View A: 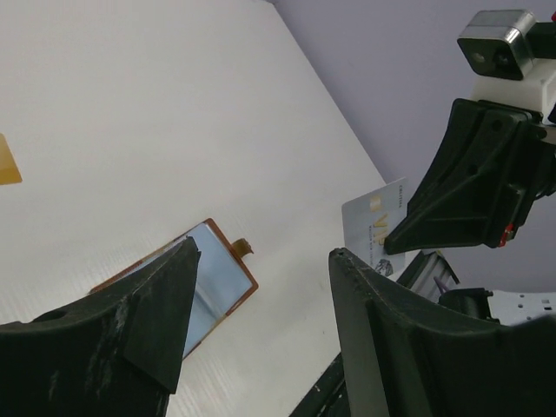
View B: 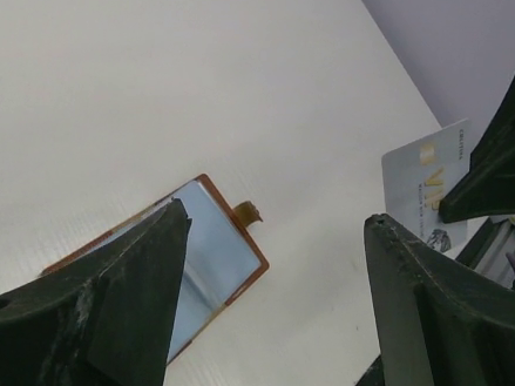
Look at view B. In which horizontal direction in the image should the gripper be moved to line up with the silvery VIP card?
Right
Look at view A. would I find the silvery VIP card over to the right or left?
Right
